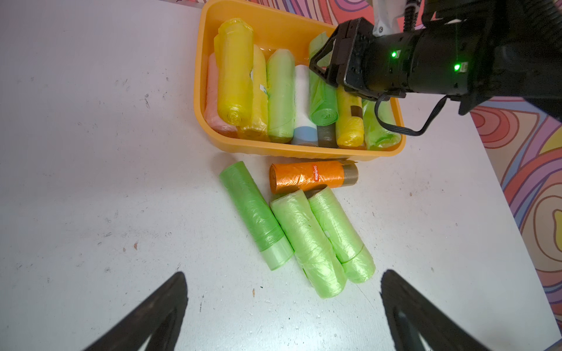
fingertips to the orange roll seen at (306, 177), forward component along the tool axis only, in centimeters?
Still 20.4 cm.
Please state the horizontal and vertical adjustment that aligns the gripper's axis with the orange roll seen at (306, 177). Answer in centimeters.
Move the gripper 3.8 cm right and 5.5 cm down.
